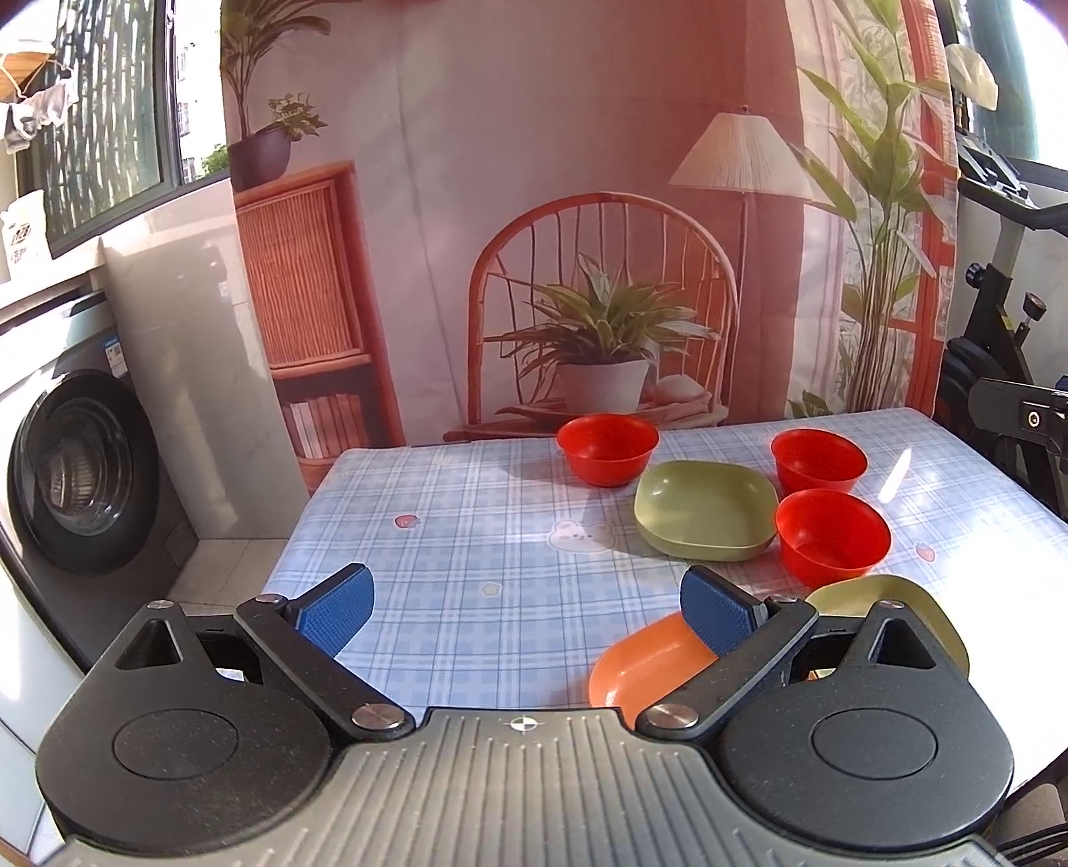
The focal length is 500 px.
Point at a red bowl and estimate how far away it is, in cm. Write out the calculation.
Location: (584, 441)
Endpoints: (562, 450), (653, 450)
Apparent size = 653 − 562 = 91 px
Physical size ≈ 10.6 cm
Distance = focal length × physical size / apparent size = 500 × 10.6 / 91 = 58.2 cm
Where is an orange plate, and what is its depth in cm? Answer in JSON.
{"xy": [654, 660], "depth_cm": 33.7}
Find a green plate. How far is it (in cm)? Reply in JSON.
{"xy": [695, 510], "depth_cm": 50.4}
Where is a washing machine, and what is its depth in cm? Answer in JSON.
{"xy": [98, 537], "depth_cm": 85.5}
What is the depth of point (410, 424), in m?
0.775
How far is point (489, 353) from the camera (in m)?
0.727
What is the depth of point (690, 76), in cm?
51.8
